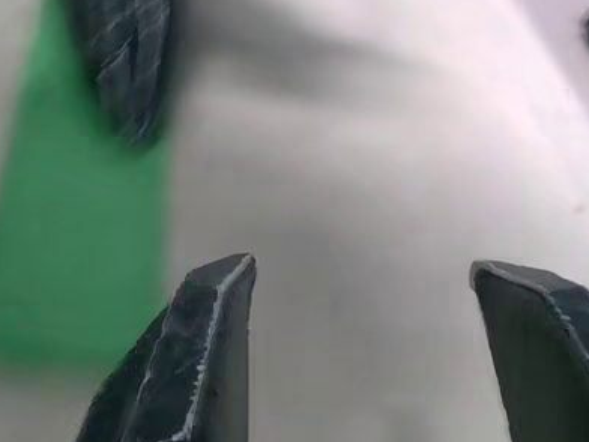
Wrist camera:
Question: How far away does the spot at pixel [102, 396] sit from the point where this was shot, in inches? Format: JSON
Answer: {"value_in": 2.6}

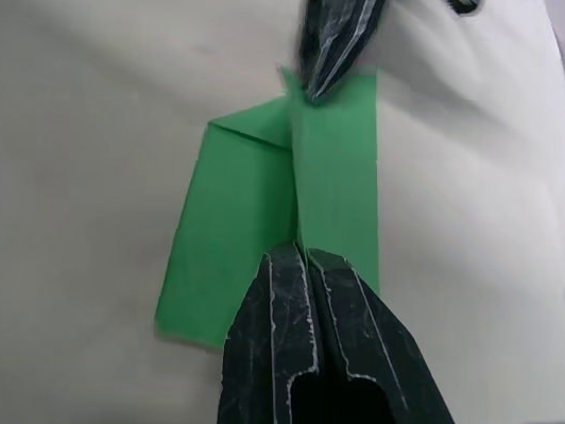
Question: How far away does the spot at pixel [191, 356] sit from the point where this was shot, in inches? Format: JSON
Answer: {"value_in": 4.2}

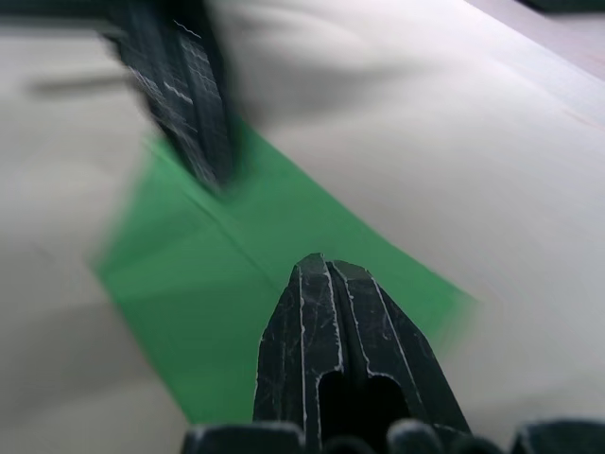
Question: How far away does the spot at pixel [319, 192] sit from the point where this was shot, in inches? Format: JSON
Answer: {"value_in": 5.1}

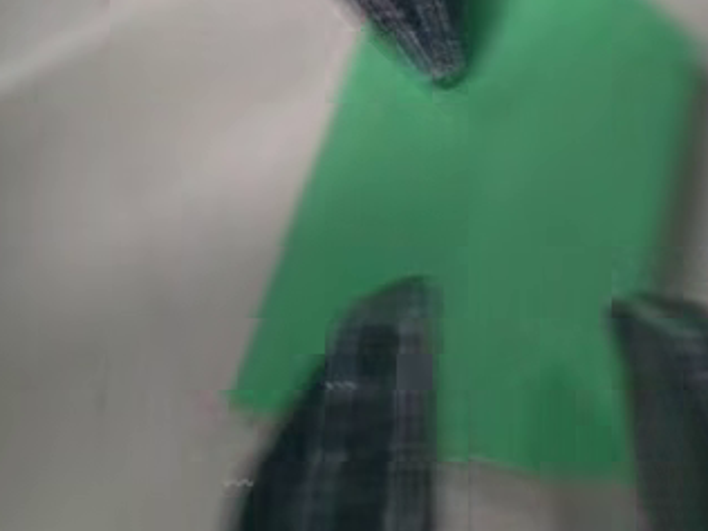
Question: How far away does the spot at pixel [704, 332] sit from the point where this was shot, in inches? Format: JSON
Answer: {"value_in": 3.2}

